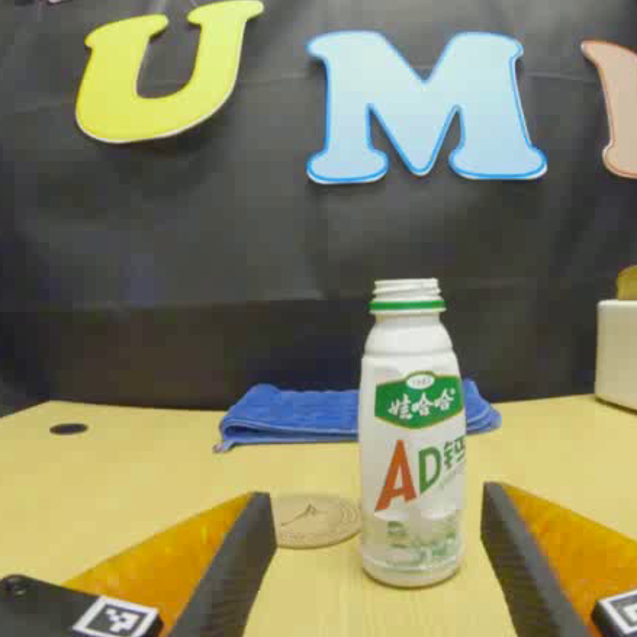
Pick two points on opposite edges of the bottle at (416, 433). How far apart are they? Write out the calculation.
Real size ≈ 5.9 cm
Edge pixels: (359, 433), (465, 433)
Size in the image = 465 - 359 = 106 px
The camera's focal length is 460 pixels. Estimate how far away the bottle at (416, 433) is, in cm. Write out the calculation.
Depth = focal length · real size / size in the image = 460 · 5.9 / 106 = 25.6 cm
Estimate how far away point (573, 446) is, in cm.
47.3
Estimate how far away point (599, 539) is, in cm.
10.1
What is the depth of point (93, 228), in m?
0.702
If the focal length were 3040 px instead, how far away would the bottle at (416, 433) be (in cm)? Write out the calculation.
Depth = focal length · real size / size in the image = 3040 · 5.9 / 106 = 169.2 cm
